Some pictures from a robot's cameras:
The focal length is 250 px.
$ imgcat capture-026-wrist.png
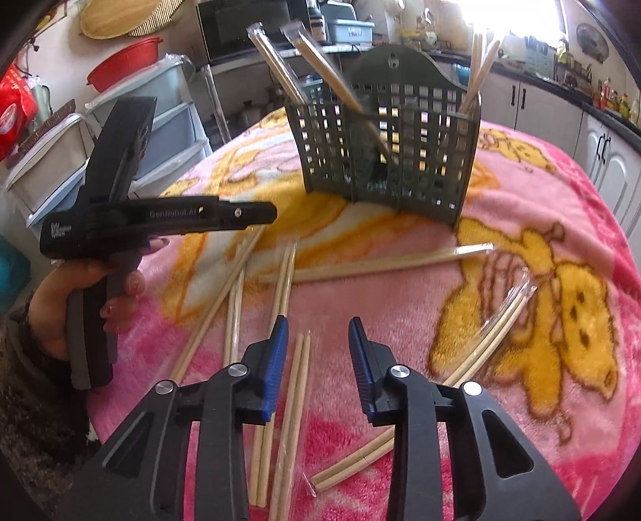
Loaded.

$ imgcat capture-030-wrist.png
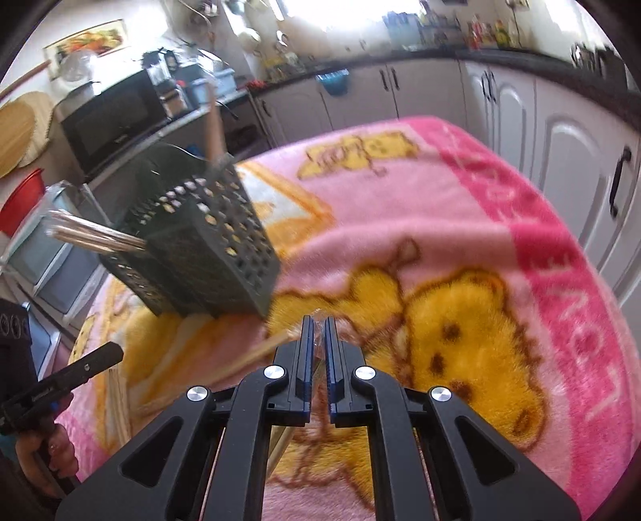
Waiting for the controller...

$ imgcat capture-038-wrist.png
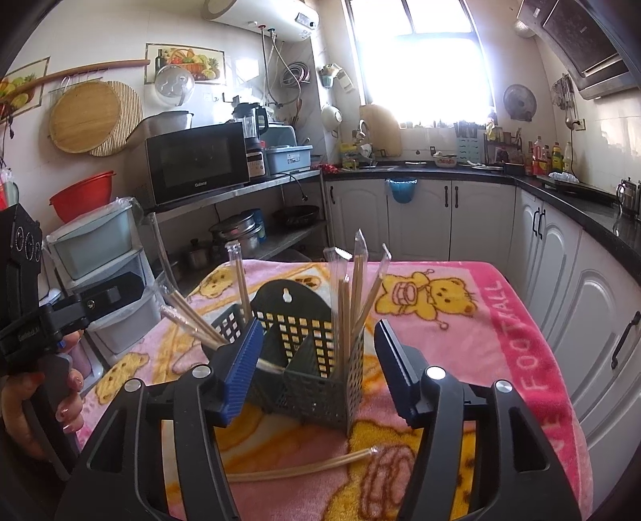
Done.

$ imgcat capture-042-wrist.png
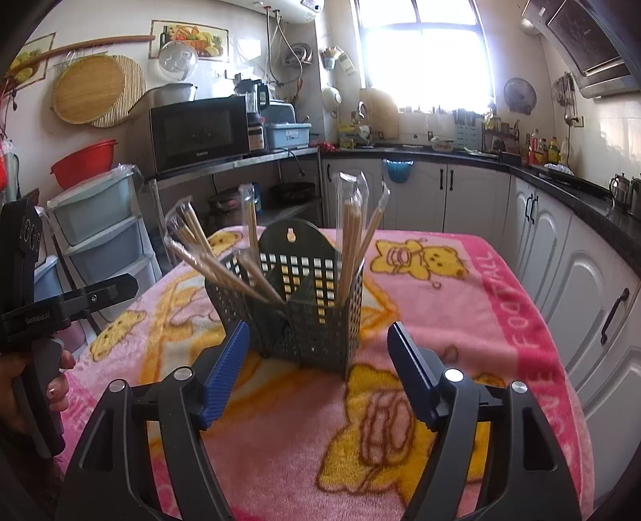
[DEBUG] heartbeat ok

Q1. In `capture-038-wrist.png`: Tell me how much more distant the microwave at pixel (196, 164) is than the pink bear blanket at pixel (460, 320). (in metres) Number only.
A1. 0.405

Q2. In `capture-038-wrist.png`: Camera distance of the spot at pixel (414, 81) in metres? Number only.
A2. 1.538

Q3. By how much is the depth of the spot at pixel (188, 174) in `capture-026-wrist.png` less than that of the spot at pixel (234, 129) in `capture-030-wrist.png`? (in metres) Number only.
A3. 1.079

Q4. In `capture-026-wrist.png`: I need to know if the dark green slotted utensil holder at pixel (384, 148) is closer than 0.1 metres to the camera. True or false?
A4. False

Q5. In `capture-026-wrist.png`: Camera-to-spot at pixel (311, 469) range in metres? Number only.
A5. 0.102

